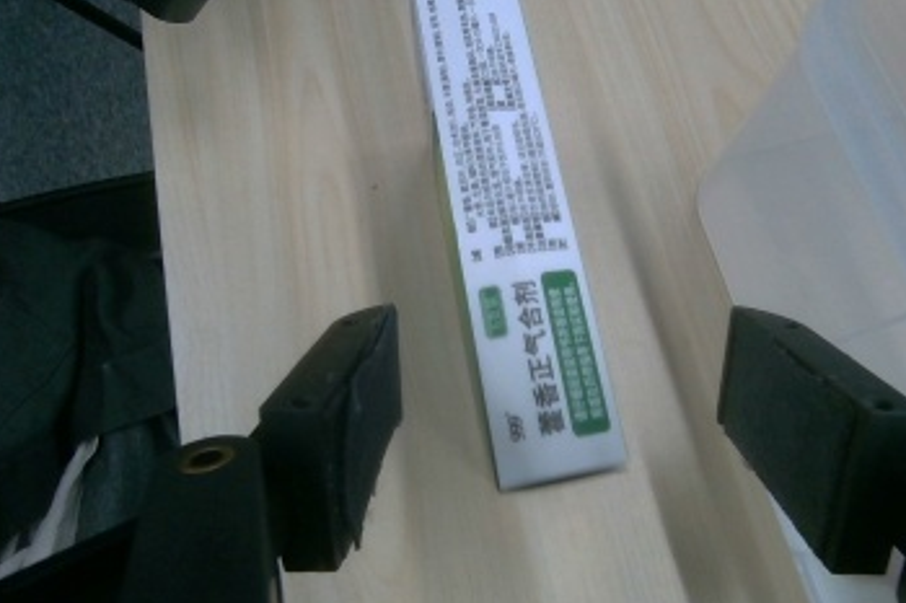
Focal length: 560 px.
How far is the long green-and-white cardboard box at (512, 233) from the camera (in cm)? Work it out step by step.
Actual size ≈ 2.5 cm
Endpoints: (459, 243), (571, 223)
Apparent size = sqrt((571 - 459)^2 + (243 - 223)^2) = 114 px
Distance from the camera = focal length * actual size / apparent size = 560 * 2.5 / 114 = 12.3 cm
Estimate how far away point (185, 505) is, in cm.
5.8
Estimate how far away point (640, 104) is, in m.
0.251
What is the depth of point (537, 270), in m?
0.121
